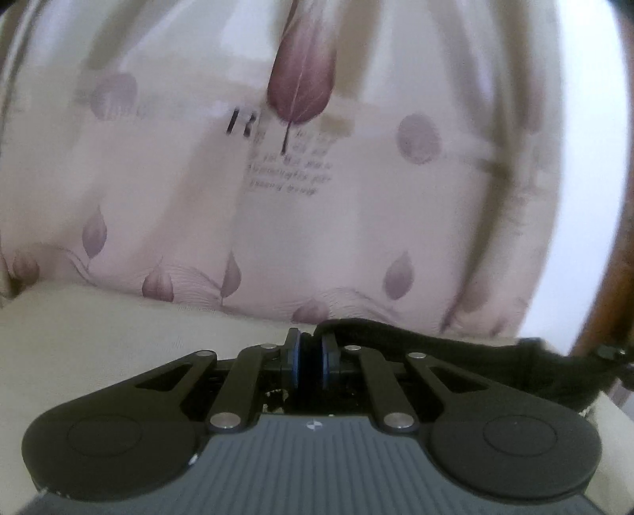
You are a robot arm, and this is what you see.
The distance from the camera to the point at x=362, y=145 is 38.4 centimeters.
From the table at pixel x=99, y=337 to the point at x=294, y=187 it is 33.4 centimeters.
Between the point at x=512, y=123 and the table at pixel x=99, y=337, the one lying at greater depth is the point at x=512, y=123.
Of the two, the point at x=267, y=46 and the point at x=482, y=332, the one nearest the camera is the point at x=267, y=46.
